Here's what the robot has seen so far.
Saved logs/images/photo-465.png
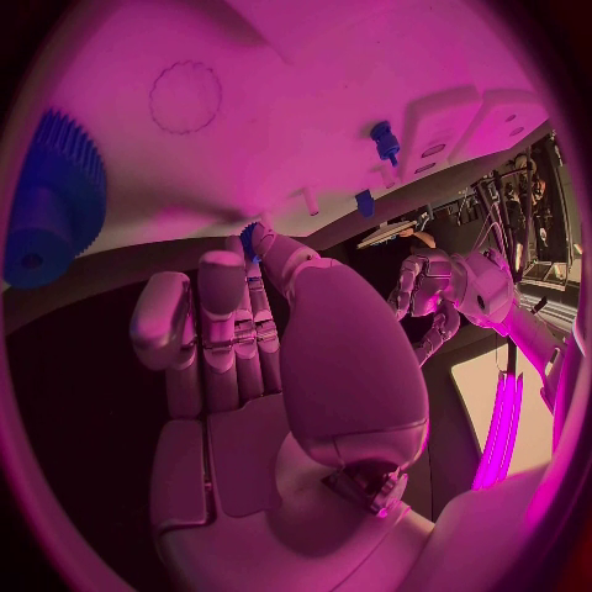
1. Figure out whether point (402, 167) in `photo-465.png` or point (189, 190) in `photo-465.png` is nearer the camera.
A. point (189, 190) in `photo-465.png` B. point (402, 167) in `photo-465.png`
A
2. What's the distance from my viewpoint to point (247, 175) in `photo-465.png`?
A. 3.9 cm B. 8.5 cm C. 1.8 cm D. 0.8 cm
B
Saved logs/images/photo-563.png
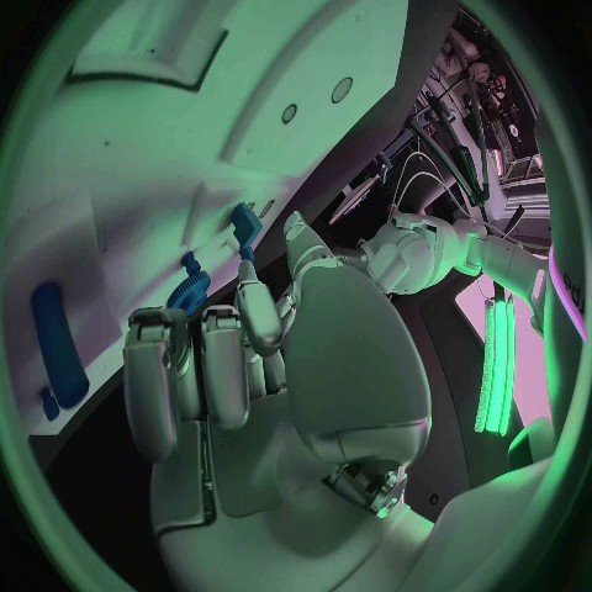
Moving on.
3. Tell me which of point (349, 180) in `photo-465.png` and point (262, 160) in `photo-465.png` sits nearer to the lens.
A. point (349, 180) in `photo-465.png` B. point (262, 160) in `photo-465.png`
B
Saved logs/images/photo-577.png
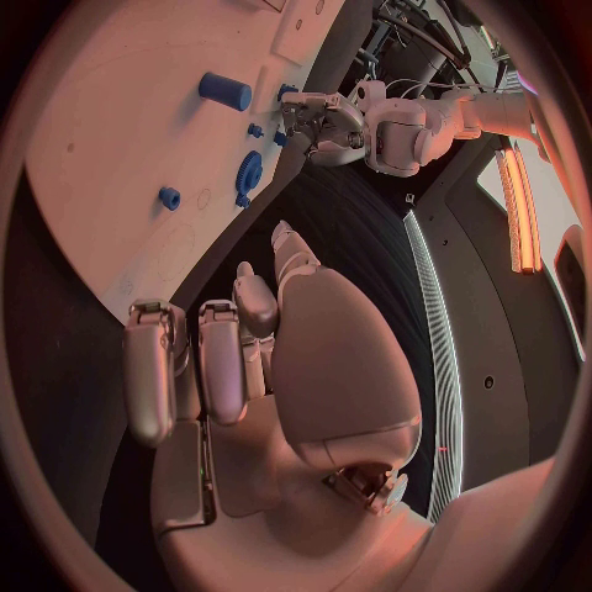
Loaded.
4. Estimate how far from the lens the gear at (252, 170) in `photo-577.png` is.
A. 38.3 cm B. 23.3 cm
B
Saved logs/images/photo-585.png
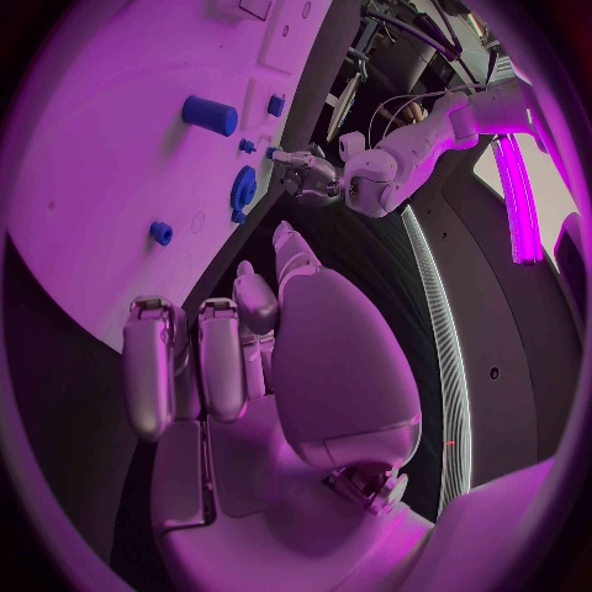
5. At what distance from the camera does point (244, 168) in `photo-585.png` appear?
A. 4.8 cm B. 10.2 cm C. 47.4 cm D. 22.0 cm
D
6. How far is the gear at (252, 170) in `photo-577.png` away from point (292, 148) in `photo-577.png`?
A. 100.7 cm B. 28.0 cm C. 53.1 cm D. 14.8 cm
B
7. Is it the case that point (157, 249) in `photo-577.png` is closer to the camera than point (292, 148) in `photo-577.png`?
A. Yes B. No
A
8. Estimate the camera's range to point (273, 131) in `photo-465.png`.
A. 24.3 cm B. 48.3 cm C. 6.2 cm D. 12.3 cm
C
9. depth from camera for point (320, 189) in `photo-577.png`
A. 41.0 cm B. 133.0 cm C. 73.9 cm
B
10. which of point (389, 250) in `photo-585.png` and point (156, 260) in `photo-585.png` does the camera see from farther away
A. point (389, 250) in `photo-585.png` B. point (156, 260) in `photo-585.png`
A
